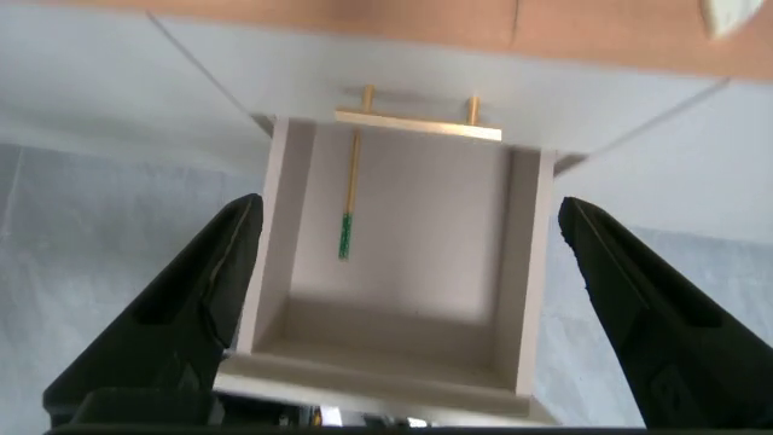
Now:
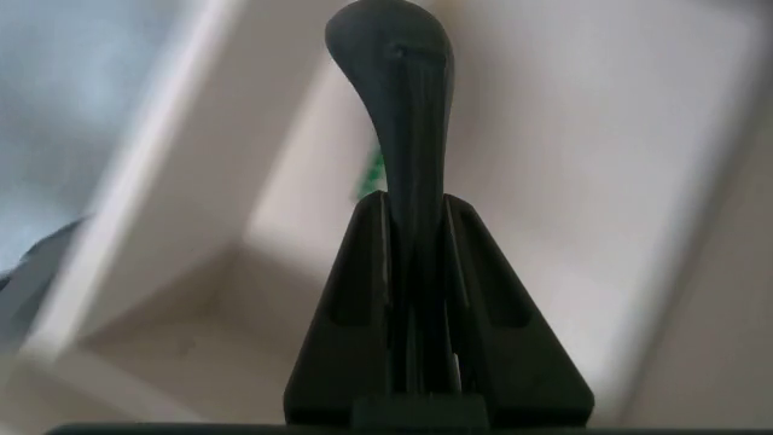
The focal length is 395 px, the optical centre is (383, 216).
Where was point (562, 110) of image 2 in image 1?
[432, 181]
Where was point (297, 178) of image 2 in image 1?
[311, 253]
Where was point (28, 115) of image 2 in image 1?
[91, 255]
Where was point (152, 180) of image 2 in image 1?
[262, 279]
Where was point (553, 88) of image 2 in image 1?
[424, 172]
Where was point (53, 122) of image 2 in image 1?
[111, 255]
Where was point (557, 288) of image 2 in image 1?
[457, 269]
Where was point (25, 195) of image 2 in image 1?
[105, 312]
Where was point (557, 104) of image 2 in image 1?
[429, 179]
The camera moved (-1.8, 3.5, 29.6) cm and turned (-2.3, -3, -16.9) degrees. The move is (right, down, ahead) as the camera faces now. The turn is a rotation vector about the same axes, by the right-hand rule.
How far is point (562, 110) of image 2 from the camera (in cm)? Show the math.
Same point in image 1: (432, 181)
Lens distortion: small
With the camera's turn undone = (432, 181) rotated by (2.3, 3, 16.9) degrees = (464, 184)
Disparity in x = 464 - 562 = -98 px
Pixels from centre = 464 - 383 = 81 px
Depth = (focal length × move right - pixels from centre × move ahead) / disparity = (395 × (-1.8) - 81 × 29.6) / (-98) = (-711 - 2397.6) / (-98) = -3108.6 / (-98) = 31.7 cm
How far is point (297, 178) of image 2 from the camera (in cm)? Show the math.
Same point in image 1: (311, 253)
Lens distortion: small
With the camera's turn undone = (311, 253) rotated by (2.3, 3, 16.9) degrees = (327, 218)
Disparity in y = 218 - 178 = 40 px
Pixels from centre = 218 - 216 = 2 px
Depth = (focal length × move down - pixels from centre × move ahead) / disparity = (395 × 3.5 - 2 × 29.6) / 40 = (1382.5 - 59.2) / 40 = 1323.3 / 40 = 33.1 cm
